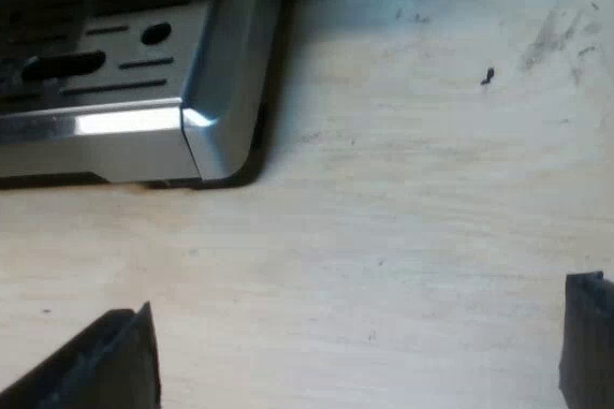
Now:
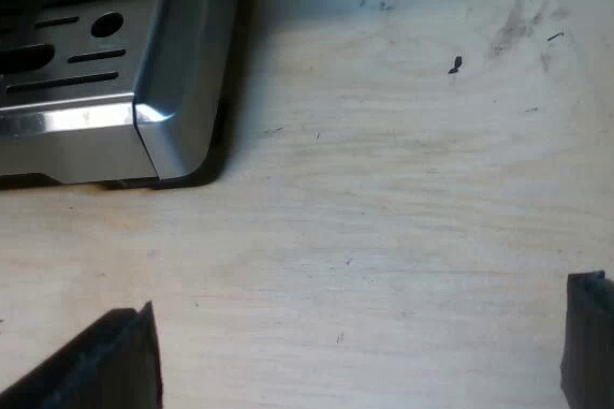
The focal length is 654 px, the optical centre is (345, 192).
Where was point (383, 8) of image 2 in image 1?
[418, 20]
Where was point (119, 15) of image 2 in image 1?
[168, 25]
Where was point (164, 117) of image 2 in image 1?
[209, 122]
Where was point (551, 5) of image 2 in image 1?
[582, 21]
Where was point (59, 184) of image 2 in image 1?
[107, 182]
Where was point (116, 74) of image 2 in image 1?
[164, 80]
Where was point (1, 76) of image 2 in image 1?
[54, 80]
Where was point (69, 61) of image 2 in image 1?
[120, 67]
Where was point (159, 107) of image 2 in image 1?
[205, 113]
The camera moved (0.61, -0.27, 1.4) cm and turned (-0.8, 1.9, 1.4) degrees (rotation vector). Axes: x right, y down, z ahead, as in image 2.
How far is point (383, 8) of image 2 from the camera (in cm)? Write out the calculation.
Same point in image 1: (418, 20)
Lens distortion: small
With the camera's turn undone = (418, 20) rotated by (0.8, -1.9, -1.4) degrees = (392, 9)
Parallax in x = 392 - 383 = 9 px, too small to triangulate
Depth ≈ 40.5 cm
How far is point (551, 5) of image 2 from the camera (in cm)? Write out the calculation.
Same point in image 1: (582, 21)
Lens distortion: small
With the camera's turn undone = (582, 21) rotated by (0.8, -1.9, -1.4) degrees = (554, 8)
Parallax in x = 554 - 551 = 3 px, too small to triangulate
Depth ≈ 37.7 cm
